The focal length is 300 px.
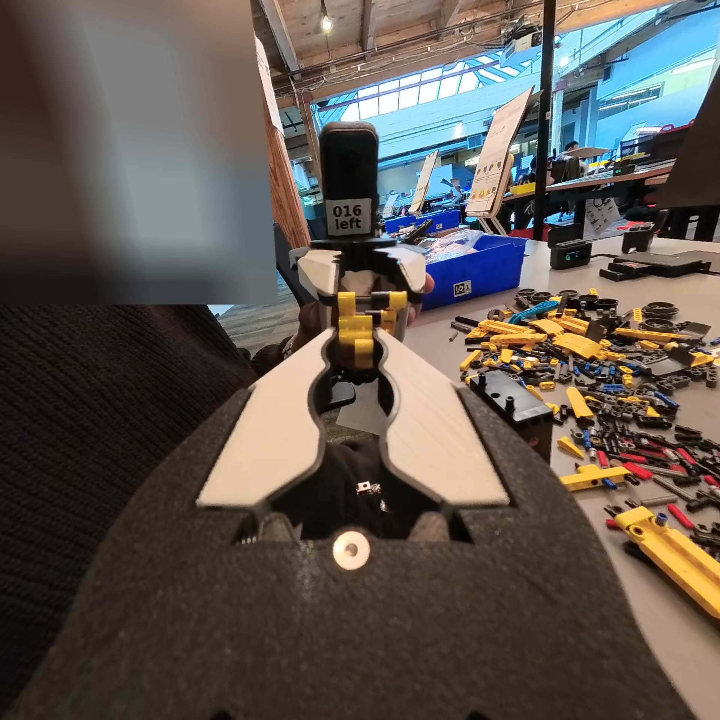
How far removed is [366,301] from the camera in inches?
5.50

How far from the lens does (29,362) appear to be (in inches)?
6.89

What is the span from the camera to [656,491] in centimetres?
22.5

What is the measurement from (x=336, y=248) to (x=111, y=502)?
22.5 cm

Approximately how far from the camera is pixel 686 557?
0.177 meters

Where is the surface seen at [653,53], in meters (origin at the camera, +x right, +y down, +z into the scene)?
(4.679, -4.889, 4.817)

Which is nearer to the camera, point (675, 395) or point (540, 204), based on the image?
point (675, 395)

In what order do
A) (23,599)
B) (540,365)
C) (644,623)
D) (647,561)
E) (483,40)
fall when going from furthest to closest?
(483,40)
(540,365)
(647,561)
(644,623)
(23,599)

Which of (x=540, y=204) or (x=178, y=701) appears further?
(x=540, y=204)

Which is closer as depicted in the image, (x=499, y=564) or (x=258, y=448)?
(x=499, y=564)

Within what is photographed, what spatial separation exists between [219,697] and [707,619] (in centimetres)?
25.5

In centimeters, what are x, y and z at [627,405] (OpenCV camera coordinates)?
(26.2, 4.5, 29.5)

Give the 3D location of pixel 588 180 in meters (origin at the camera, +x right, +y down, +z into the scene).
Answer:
(1.780, -1.395, 2.353)

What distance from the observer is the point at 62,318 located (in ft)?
0.661

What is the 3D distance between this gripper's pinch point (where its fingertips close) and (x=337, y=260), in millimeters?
57

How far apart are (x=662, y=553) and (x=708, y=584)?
1.9 centimetres

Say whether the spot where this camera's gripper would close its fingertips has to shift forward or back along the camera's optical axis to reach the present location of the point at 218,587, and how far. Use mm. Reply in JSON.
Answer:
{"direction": "back", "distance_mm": 105}

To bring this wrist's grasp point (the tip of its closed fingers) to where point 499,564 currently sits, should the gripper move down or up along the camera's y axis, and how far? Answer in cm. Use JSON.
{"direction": "down", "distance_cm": 4.9}

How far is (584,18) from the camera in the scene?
4.599 meters

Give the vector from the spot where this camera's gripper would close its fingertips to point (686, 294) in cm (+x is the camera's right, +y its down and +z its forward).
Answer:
(52.2, -9.0, 32.9)

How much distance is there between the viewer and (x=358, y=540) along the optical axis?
0.179 ft

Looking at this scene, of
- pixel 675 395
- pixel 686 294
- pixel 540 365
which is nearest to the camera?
pixel 675 395

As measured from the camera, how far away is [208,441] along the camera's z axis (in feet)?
0.253

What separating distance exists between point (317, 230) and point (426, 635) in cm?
236.7

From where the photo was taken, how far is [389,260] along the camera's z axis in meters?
0.185

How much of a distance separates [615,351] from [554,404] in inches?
5.55

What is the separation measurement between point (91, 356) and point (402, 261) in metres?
0.219
